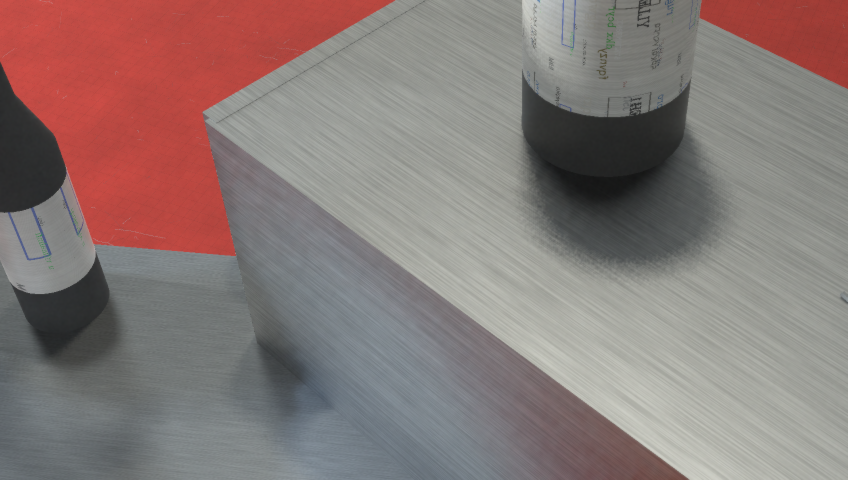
**Question:** How far off is pixel column 532, row 306 from pixel column 92, row 302?
1: 38.3 cm
2: 18.3 cm
**Answer:** 1: 38.3 cm

**Question:** Who is nearer to the camera, pixel column 532, row 306 or pixel column 326, row 361?
1: pixel column 326, row 361
2: pixel column 532, row 306
**Answer:** 2: pixel column 532, row 306

**Question:** Camera-to-pixel column 98, row 35 range?
1: 210.4 cm
2: 108.0 cm
**Answer:** 2: 108.0 cm

**Question:** Check which of pixel column 92, row 302 and pixel column 5, row 5 is farther from the camera.
1: pixel column 92, row 302
2: pixel column 5, row 5
**Answer:** 2: pixel column 5, row 5

**Question:** So how far is pixel column 5, row 5 from pixel column 326, row 361?
1: 38.1 cm
2: 58.9 cm
3: 90.9 cm
**Answer:** 2: 58.9 cm

**Question:** what is distance of pixel column 395, row 430 to the camera
1: 145.3 cm
2: 101.5 cm
3: 70.9 cm
4: 49.5 cm
**Answer:** 3: 70.9 cm

**Question:** Measure how far pixel column 98, row 35 and pixel column 395, row 430 are from each other.
1: 54.9 cm
2: 93.3 cm
**Answer:** 1: 54.9 cm

